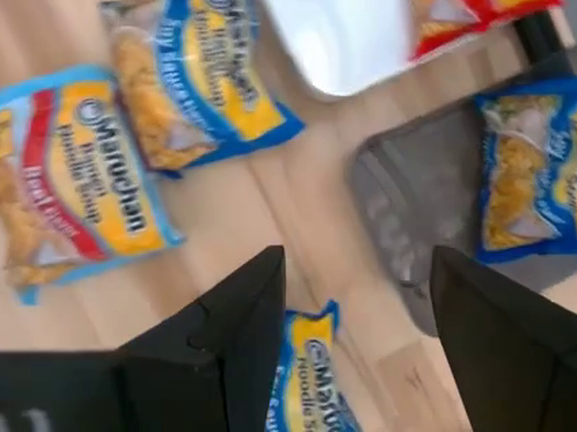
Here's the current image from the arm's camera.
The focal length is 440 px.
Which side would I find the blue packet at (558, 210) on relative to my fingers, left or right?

Right.

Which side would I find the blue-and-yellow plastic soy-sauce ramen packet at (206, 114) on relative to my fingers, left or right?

Left.

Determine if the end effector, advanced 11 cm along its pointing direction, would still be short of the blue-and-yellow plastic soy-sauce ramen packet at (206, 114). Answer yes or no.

Yes.

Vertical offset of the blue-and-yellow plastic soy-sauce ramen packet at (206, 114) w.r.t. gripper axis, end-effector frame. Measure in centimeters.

0.3 cm up.

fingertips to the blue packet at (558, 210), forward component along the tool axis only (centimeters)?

17.5 cm.

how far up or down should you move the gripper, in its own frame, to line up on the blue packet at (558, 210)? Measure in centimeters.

5.9 cm down.

